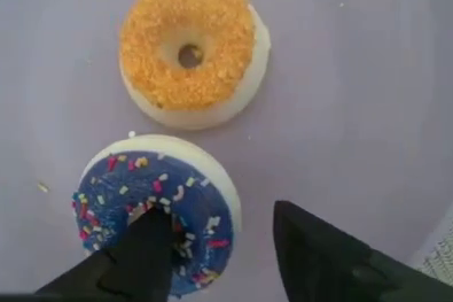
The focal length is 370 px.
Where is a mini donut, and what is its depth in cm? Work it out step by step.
Position in the image: (195, 15)
Opposite edges: (129, 95), (254, 11)
Size in pixels = √((254 - 129)² + (95 - 11)²) = 151 px
Actual size ≈ 4.7 cm
Depth = focal length × actual size / size in pixels = 370 × 4.7 / 151 = 11.5 cm
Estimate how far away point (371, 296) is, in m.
0.06
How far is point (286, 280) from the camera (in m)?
0.10
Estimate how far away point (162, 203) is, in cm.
9.3
